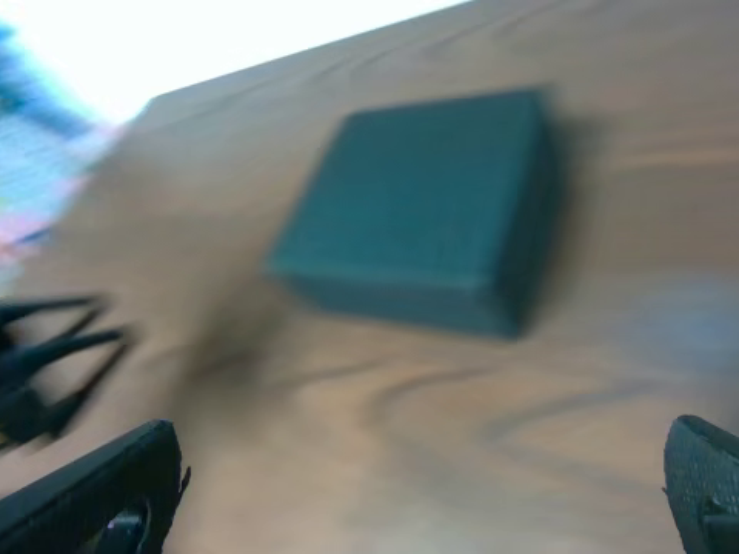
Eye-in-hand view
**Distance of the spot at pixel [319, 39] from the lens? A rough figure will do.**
84 cm

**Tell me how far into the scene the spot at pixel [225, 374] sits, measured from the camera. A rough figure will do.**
50 cm

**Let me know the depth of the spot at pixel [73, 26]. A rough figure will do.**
107 cm

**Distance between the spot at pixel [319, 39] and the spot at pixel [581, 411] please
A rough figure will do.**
75 cm

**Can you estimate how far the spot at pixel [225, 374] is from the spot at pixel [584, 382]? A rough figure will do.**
33 cm

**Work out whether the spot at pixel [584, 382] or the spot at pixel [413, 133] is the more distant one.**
the spot at pixel [413, 133]

